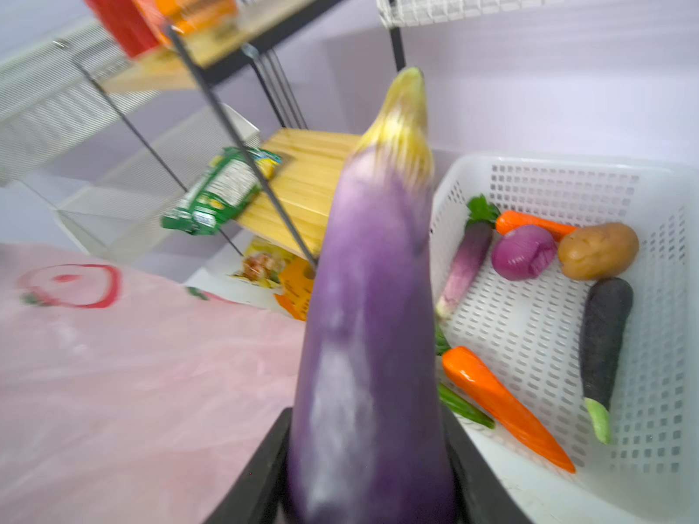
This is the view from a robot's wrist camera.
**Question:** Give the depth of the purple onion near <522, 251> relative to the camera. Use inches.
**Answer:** Estimated at 13.7 inches.

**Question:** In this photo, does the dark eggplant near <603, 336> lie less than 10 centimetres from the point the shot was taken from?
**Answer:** no

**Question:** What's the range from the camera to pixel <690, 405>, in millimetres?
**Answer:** That's 195 millimetres.

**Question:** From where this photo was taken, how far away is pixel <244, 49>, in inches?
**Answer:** 7.4 inches or so.

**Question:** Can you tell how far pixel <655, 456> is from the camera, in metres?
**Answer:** Estimated at 0.207 metres.

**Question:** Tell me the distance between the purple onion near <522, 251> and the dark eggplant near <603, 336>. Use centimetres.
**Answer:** Best guess: 11.3 centimetres.

